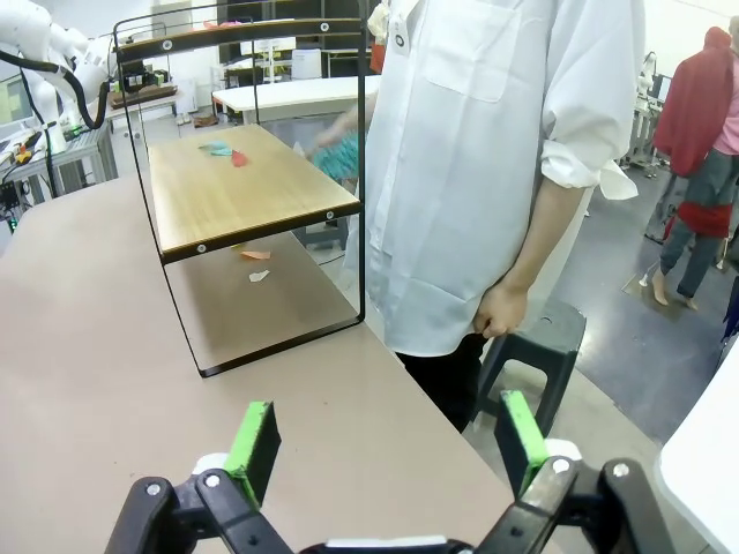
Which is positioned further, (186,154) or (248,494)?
(186,154)

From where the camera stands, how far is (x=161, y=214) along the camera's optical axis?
0.410 metres

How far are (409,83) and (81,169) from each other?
2.459m

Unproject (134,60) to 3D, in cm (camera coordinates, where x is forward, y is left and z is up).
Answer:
(24.8, 17.9, 17.4)

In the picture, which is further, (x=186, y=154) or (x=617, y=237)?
(x=617, y=237)

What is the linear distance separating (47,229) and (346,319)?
75.1 centimetres

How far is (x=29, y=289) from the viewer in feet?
1.830

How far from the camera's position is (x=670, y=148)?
1.612 meters

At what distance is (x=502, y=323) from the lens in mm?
656

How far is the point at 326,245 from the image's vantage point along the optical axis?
239.9 centimetres

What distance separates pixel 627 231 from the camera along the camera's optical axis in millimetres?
2660

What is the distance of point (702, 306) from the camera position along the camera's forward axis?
1.918 meters

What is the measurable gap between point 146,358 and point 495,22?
0.597 m

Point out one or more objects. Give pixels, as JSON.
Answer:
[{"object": "stool", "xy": [536, 334]}]

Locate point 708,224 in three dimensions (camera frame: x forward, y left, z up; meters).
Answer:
(1.573, -1.694, 0.321)

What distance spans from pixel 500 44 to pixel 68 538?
2.338 feet

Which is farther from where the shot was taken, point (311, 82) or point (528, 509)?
point (311, 82)

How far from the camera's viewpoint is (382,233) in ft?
2.296
